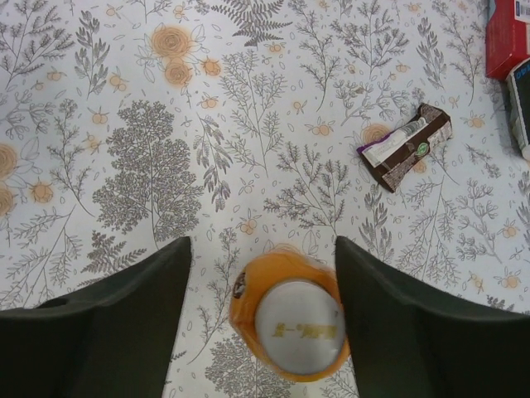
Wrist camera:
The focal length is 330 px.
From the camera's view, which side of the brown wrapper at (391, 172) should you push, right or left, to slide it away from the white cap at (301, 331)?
left
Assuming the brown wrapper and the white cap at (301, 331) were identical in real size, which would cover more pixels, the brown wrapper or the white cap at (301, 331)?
the white cap
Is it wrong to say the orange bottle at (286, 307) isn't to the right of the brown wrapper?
no
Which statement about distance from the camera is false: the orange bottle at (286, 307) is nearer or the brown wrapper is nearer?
the brown wrapper is nearer
